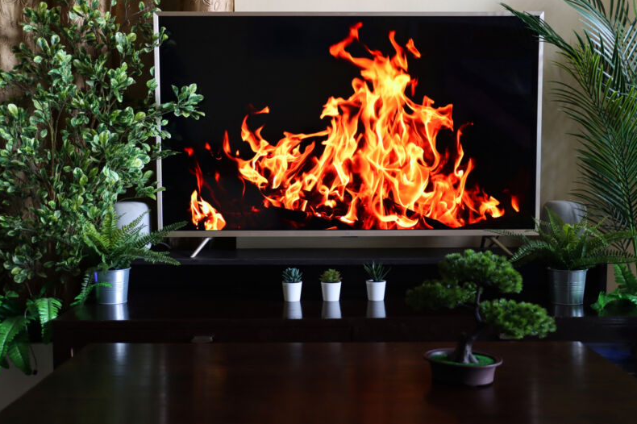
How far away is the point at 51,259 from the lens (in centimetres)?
277

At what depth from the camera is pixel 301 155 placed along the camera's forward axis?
275 cm

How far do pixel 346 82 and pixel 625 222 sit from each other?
1383 mm

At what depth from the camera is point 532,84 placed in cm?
276

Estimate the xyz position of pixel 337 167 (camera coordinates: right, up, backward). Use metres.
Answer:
(0.09, 0.20, -2.76)

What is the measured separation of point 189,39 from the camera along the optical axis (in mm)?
2725

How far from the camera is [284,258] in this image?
8.57ft

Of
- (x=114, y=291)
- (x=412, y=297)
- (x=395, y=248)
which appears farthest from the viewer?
(x=395, y=248)

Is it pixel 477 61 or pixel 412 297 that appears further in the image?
pixel 477 61

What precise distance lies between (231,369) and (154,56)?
6.06 ft

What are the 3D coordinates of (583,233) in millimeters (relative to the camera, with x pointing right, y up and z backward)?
(1122, -90, -2574)

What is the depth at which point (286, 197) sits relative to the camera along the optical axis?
277 centimetres

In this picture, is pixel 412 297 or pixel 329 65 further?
pixel 329 65

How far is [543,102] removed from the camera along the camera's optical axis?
9.91 ft

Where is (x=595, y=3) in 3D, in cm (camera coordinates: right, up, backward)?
(128, 96, -281)

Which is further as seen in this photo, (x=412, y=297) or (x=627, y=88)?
(x=627, y=88)

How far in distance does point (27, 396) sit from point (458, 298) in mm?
876

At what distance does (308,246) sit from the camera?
311 centimetres

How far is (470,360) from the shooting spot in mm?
1230

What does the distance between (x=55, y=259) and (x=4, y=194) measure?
0.37 metres

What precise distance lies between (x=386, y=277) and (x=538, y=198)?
0.79 m

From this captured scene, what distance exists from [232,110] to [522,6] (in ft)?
5.06

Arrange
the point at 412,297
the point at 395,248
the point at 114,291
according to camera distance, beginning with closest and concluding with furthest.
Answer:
the point at 412,297 < the point at 114,291 < the point at 395,248
